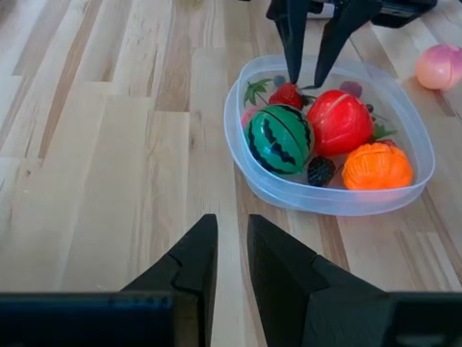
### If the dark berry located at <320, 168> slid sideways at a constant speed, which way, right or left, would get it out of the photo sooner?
Right

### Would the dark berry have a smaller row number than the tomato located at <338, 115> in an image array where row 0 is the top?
No

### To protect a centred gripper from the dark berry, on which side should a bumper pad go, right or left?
Right

